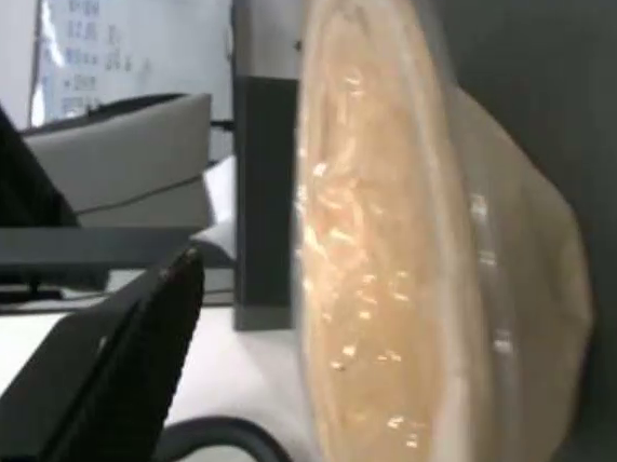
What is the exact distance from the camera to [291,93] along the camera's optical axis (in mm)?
610

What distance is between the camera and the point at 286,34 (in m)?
3.025

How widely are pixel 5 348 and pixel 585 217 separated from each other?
0.630 m

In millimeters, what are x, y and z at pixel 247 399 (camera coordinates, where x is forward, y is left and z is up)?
(643, 69, -150)

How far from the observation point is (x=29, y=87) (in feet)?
8.601

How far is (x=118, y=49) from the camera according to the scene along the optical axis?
263.9 centimetres

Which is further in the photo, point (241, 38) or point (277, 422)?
point (241, 38)

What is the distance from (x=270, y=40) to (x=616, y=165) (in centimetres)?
298.7

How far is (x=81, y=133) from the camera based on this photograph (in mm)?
1563

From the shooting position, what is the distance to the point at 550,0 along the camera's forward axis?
0.530 feet

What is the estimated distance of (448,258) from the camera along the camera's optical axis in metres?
0.098

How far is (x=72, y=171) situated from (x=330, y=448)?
1554 millimetres

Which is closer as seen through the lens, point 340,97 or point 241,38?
point 340,97

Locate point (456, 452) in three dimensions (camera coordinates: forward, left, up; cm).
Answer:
(9.5, -2.7, -3.1)

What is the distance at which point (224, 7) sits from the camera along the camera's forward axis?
109.59 inches

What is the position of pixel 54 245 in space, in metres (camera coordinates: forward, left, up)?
(0.764, 0.344, -0.014)

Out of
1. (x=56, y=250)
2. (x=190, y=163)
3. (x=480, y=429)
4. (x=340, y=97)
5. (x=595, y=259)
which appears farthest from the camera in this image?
(x=190, y=163)

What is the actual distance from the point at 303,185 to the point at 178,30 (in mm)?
2633

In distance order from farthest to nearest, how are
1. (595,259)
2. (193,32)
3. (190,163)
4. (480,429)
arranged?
1. (193,32)
2. (190,163)
3. (595,259)
4. (480,429)

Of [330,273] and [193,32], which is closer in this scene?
[330,273]

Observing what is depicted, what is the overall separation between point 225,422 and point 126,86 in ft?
7.536

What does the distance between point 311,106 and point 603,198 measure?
6.10 inches

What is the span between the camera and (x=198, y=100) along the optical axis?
1694mm
